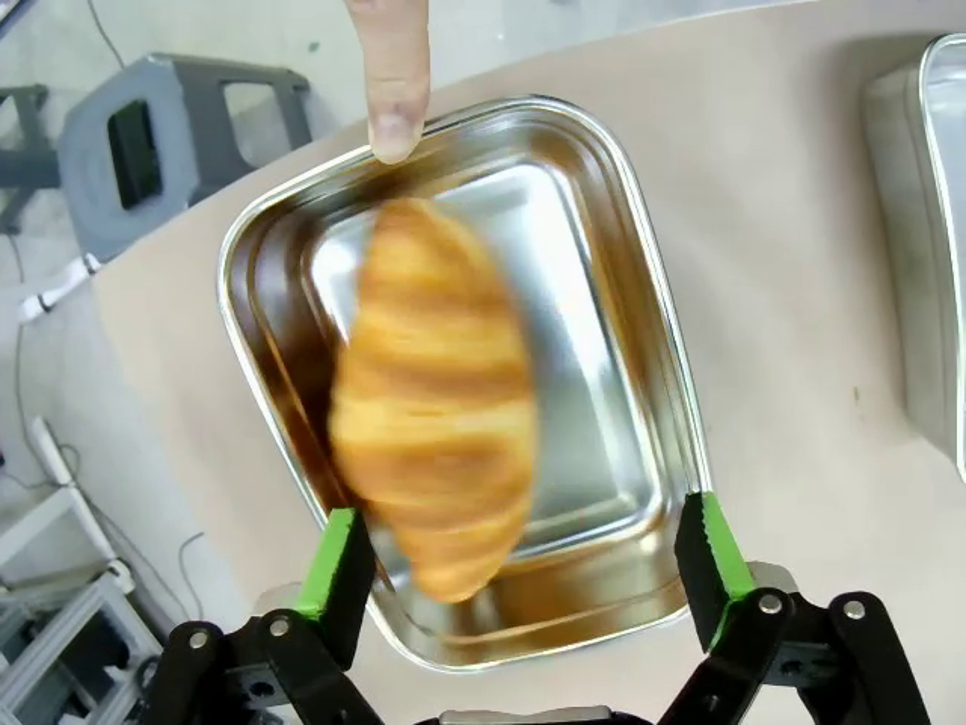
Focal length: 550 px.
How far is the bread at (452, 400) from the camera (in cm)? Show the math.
Real size ≈ 6.3 cm
Edge pixels: (331, 400), (535, 400)
Size in pixels = 535 - 331 = 204 px
Distance from the camera = focal length * real size / size in pixels = 550 * 6.3 / 204 = 17.0 cm
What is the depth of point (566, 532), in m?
0.23
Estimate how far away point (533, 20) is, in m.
0.95
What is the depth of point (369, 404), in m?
0.15
